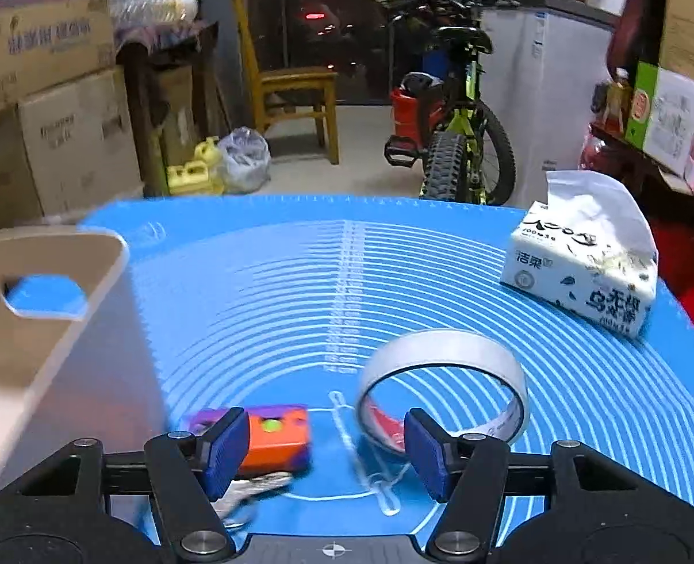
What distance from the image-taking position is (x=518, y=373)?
182mm

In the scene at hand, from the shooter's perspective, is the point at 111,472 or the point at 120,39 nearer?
the point at 111,472

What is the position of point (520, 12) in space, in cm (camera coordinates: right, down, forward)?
(57.1, -90.1, 112.9)

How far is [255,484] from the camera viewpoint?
0.201 meters

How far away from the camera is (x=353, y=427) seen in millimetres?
241

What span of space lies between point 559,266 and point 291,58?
292.2 centimetres

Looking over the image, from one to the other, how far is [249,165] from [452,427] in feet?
5.135

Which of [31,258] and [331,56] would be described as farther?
[331,56]

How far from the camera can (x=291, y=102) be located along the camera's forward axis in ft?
6.991

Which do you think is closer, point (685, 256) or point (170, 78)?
point (685, 256)

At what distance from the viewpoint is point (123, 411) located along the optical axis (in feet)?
0.554

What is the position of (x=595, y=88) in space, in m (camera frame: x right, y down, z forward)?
(0.765, -0.614, 1.067)

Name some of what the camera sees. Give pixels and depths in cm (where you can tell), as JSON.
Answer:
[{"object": "green bicycle", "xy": [457, 146], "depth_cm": 61.2}, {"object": "wooden chair", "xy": [289, 83], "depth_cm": 171.3}, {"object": "tissue pack", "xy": [583, 272], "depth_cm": 30.4}, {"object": "white tape ring", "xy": [445, 376]}, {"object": "mat", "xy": [278, 290], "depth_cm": 35.4}]

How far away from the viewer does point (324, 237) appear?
1.396 ft

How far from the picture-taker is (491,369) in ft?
0.569

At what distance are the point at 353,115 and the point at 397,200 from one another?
2.497 meters

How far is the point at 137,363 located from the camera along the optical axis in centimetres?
18.3

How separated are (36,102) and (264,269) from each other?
67.5 centimetres
